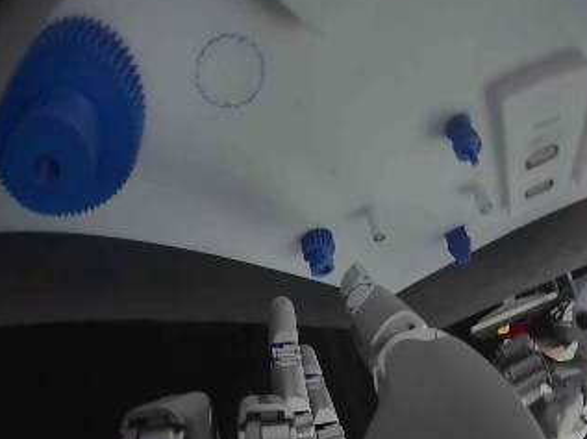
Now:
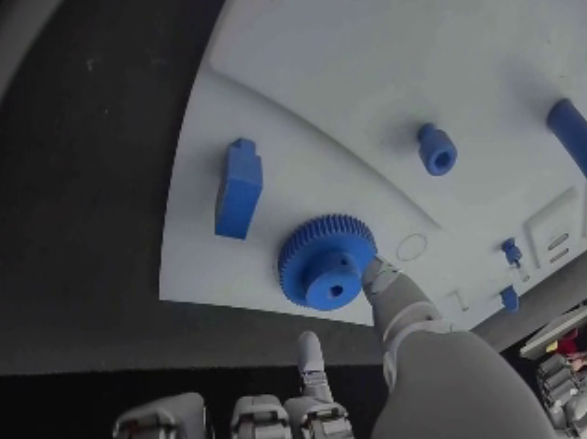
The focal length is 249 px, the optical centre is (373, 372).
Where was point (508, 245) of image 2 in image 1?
[460, 122]
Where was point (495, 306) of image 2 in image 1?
[441, 256]
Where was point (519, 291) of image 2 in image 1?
[474, 238]
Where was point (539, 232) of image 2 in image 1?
[516, 116]
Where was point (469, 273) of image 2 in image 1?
[386, 173]
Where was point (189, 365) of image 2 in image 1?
[0, 321]
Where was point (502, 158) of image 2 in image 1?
out of view
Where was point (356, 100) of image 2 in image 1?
out of view
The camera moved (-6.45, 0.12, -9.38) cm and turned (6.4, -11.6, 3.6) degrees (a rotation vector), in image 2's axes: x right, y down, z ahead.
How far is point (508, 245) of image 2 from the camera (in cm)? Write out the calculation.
Match in image 1: (460, 122)
Lens distortion: too large to triangulate
Depth ≈ 18.6 cm
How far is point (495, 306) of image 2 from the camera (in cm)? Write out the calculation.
Match in image 1: (441, 256)
Lens distortion: too large to triangulate
Depth ≈ 32.5 cm
